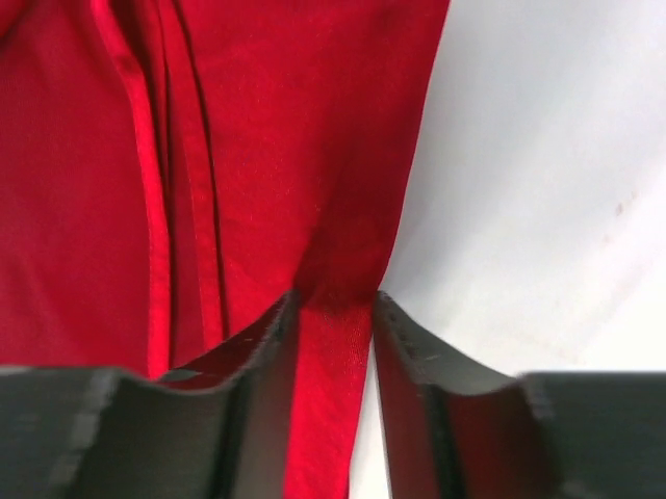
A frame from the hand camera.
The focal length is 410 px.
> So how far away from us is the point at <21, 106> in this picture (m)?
0.151 m
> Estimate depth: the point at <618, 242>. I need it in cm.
15.0 cm
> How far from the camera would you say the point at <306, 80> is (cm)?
13.6 cm
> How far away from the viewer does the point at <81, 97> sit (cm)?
14.8 cm
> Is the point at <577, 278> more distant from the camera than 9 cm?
yes
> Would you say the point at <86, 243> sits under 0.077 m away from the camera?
no
